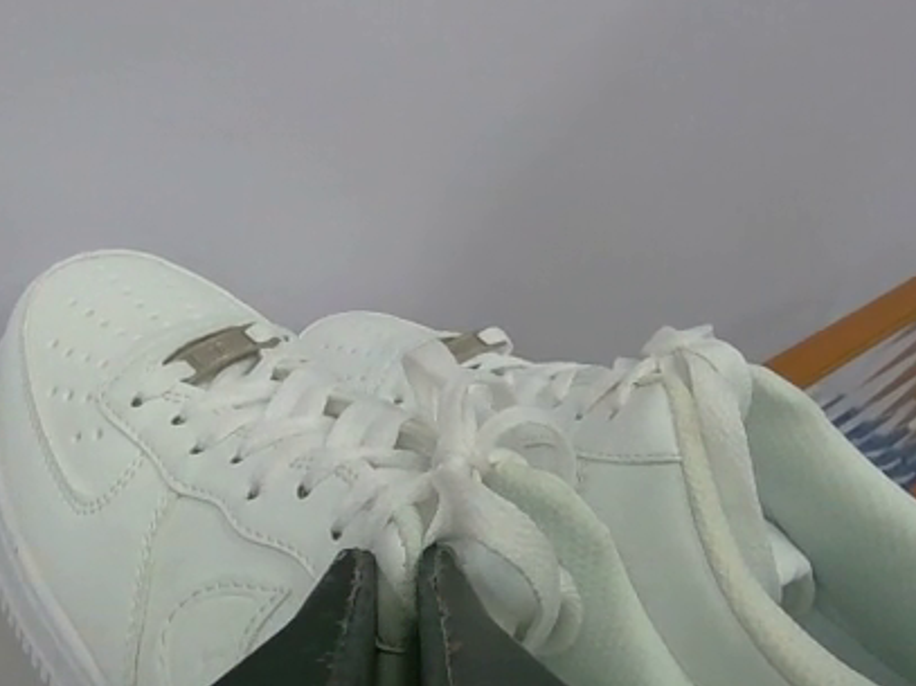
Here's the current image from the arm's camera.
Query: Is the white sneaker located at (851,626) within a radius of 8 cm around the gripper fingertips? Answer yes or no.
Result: no
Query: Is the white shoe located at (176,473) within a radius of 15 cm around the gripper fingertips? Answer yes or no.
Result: yes
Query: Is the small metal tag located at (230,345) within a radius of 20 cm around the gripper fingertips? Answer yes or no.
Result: yes
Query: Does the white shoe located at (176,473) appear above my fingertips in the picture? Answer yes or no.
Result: yes
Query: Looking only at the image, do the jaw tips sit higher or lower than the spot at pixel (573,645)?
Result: higher
